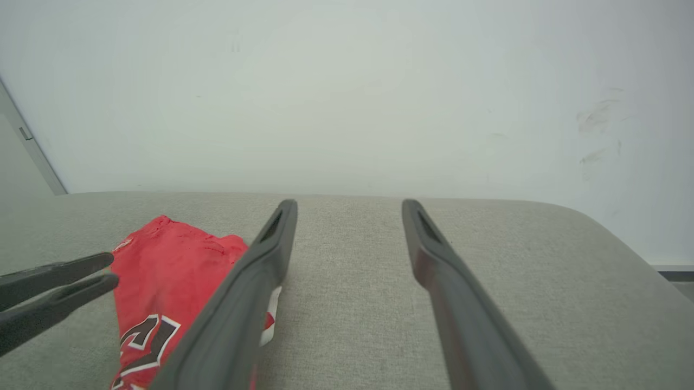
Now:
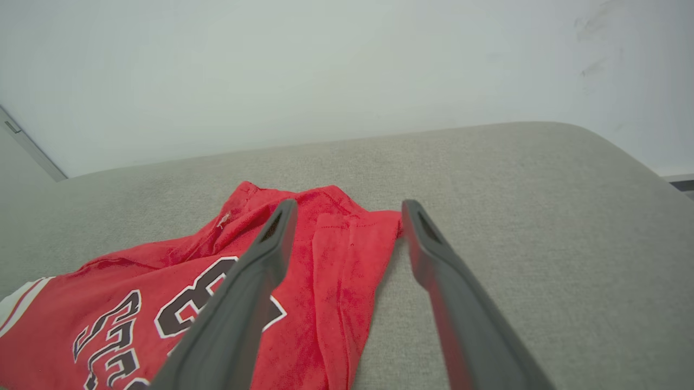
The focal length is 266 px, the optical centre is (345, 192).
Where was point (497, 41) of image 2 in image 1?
[505, 123]
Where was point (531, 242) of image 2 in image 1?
[540, 336]
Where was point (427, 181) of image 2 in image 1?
hidden
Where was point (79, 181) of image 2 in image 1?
[81, 200]
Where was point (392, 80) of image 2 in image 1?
[404, 145]
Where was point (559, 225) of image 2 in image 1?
[566, 320]
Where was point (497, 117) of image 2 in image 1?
[500, 191]
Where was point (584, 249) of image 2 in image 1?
[592, 349]
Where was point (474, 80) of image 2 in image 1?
[480, 155]
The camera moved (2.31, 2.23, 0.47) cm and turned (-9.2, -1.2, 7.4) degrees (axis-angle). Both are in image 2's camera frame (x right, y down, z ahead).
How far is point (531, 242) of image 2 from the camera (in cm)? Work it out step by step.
Same point in image 1: (540, 336)
Lens distortion: too large to triangulate
Depth ≈ 23.8 cm
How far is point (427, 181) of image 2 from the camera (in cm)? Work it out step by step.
Same point in image 1: hidden, so can't triangulate
Depth ≈ 32.4 cm
